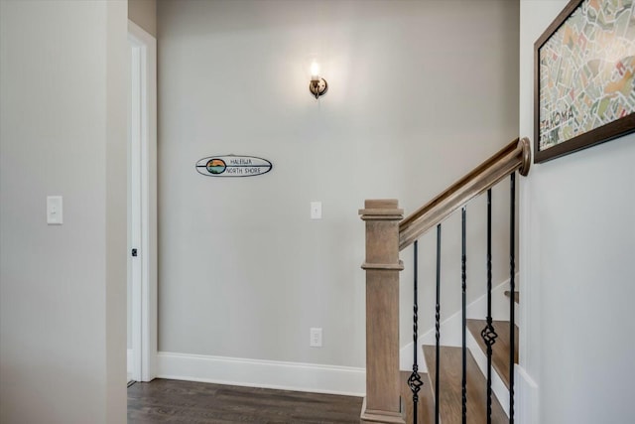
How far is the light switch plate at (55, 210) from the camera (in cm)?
157.1
